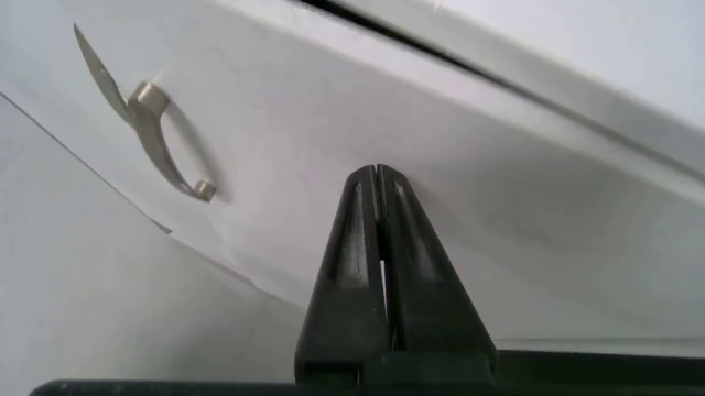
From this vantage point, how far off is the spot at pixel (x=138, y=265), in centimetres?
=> approx. 79.5 centimetres
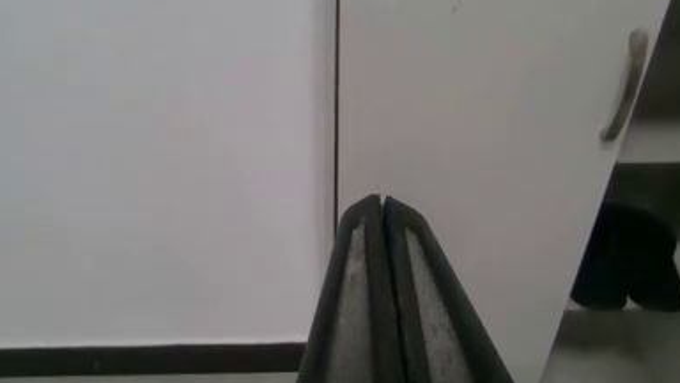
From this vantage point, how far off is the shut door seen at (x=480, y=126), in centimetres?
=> approx. 43.7 centimetres
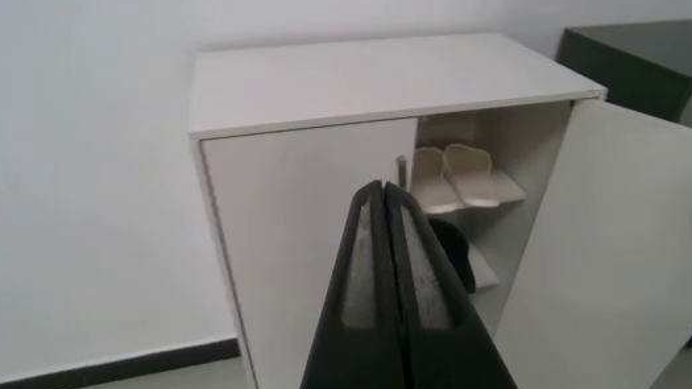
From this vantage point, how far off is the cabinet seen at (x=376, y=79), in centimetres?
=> approx. 50.5 centimetres
